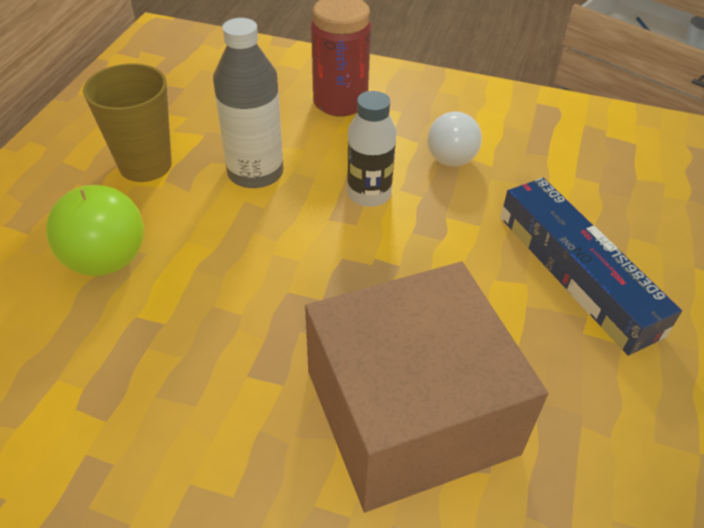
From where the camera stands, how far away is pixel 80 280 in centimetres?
62.0

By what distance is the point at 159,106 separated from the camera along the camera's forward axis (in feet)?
2.150

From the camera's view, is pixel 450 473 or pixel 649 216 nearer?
pixel 450 473

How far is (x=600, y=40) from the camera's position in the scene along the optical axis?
158.1 cm

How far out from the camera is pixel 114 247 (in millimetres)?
584

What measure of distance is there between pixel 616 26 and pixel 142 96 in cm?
121.4

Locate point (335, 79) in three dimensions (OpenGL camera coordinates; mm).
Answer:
(-18, 201, -752)

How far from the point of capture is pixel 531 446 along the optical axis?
0.519 metres

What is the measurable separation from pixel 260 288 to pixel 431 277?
17.7cm

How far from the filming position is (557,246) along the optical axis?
61.4 cm

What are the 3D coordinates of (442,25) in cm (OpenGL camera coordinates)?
(28.7, 75.9, -218.8)

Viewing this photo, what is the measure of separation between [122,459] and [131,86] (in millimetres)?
379

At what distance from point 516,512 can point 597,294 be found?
20.3 centimetres

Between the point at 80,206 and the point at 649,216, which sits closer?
the point at 80,206

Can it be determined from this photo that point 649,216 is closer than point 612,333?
No

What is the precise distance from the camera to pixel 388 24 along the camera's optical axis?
218.5cm

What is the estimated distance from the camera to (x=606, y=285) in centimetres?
57.7
